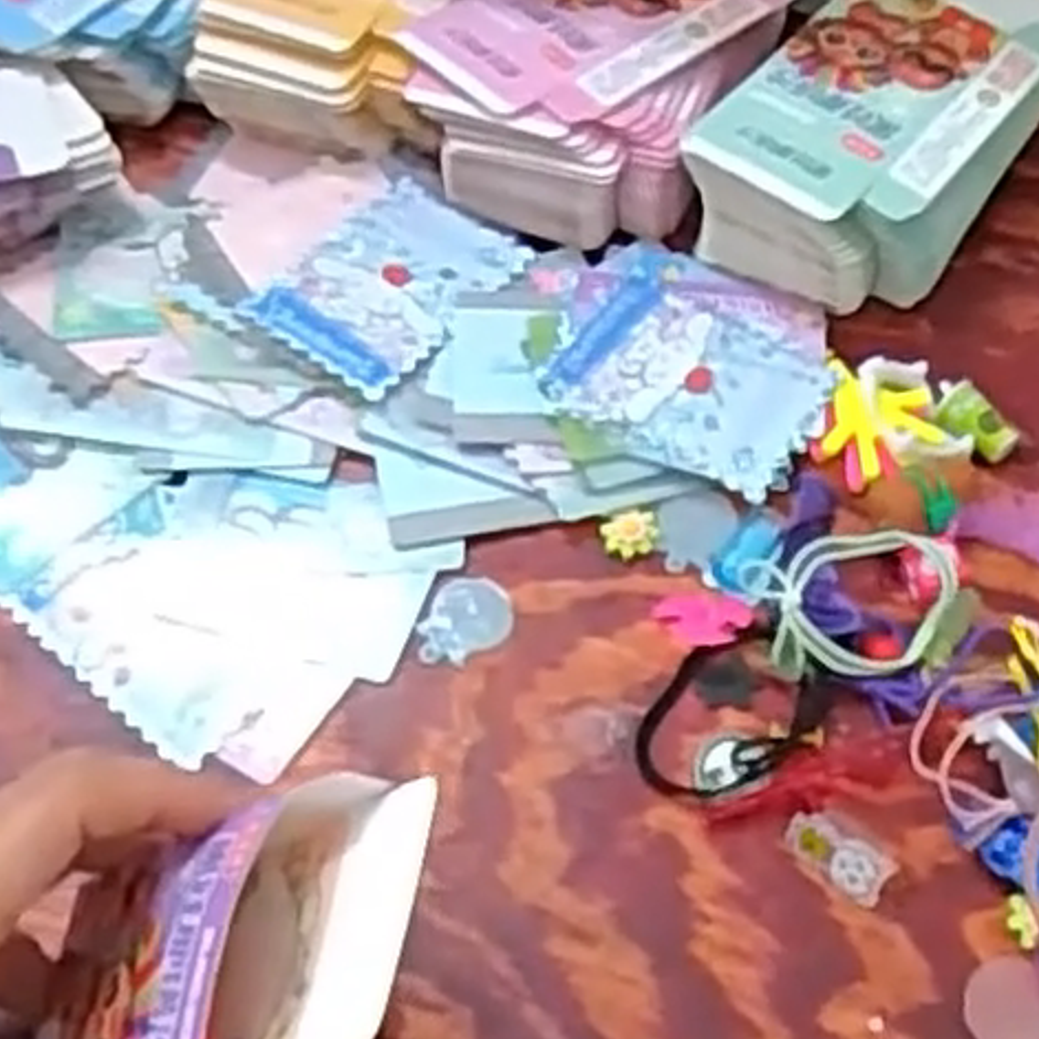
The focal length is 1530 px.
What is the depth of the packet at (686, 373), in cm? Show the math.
Opposite edges: (563, 315), (823, 419)
Physical span ≈ 9.7 cm
Span in pixels = √((823 − 563)² + (419 − 315)²) = 280 px
Depth = focal length × physical span ÷ span in pixels = 1530 × 9.7 ÷ 280 = 53.0 cm
